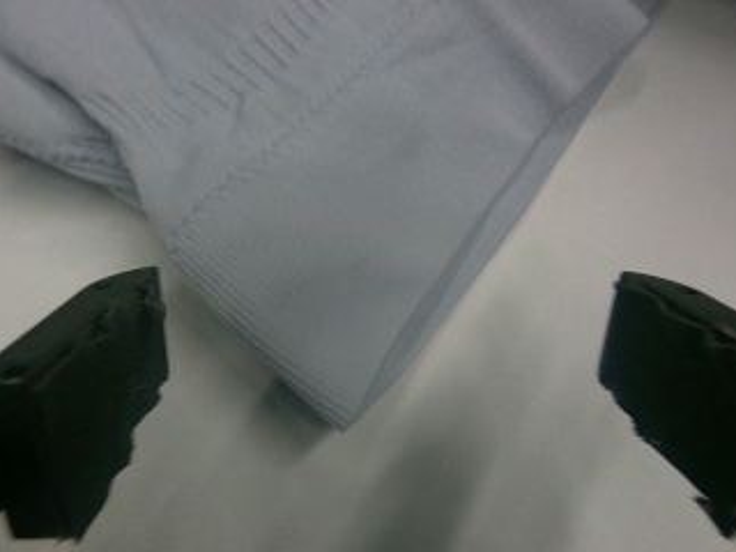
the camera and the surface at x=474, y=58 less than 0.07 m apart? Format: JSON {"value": false}
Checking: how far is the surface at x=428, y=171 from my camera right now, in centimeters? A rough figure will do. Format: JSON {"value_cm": 15}
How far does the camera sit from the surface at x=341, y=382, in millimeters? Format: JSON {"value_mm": 116}
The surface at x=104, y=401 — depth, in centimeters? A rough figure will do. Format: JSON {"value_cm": 7}
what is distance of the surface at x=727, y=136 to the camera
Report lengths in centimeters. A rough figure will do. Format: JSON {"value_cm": 18}
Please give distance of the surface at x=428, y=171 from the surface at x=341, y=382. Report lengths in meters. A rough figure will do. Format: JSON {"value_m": 0.07}
